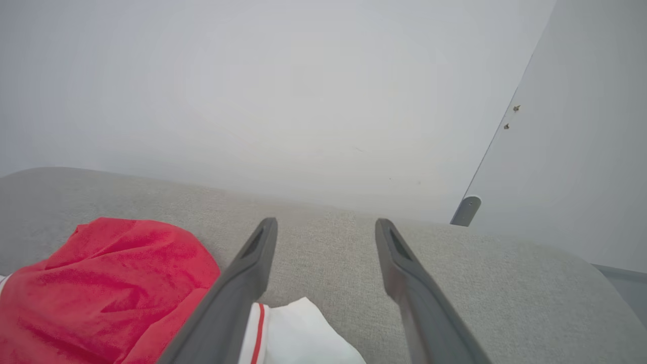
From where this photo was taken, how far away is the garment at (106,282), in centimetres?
approx. 21.7 centimetres

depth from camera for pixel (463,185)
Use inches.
approx. 20.7 inches

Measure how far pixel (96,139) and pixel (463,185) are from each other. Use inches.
approx. 35.0 inches

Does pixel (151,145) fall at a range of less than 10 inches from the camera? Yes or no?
no

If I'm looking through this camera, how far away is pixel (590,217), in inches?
approx. 20.9 inches

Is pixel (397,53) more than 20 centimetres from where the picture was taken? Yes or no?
yes

